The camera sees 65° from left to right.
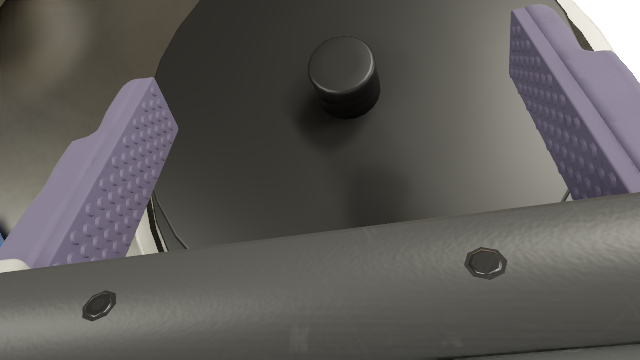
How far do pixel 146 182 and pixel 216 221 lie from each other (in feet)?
0.246

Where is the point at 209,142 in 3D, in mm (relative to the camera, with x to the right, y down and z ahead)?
(-49, -17, 224)

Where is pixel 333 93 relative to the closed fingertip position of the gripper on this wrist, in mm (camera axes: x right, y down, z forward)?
(3, -2, 47)

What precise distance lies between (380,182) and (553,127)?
0.095 m

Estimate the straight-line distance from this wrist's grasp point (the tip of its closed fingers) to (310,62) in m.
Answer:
0.055

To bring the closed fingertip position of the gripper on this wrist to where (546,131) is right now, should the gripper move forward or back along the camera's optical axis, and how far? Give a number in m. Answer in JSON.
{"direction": "back", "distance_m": 0.032}

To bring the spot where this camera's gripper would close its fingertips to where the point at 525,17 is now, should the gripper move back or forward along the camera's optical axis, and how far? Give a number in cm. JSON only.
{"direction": "back", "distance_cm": 2.0}

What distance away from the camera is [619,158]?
0.280 ft

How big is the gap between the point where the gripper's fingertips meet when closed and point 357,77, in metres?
0.048

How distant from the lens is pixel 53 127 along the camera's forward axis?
0.322 metres

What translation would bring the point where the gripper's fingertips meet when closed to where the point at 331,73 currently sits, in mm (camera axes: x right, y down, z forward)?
(2, -11, 49)

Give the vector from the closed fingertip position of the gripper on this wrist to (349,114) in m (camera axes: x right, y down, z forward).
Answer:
(0.010, 0.004, 0.061)

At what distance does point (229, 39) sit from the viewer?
242mm

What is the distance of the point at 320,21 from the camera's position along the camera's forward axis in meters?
0.235

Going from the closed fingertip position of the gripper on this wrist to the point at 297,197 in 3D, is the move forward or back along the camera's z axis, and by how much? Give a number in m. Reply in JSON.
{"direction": "forward", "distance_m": 0.058}

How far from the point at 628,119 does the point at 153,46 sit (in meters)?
0.299

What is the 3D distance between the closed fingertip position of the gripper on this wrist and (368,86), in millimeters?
52

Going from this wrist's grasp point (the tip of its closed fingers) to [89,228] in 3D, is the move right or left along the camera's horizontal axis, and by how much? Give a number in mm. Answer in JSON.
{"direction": "left", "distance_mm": 53}

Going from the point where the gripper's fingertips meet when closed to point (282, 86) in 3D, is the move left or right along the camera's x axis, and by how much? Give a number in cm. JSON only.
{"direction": "left", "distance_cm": 2.0}

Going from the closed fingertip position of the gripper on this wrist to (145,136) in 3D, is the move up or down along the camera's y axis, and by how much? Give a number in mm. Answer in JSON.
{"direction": "down", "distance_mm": 19}
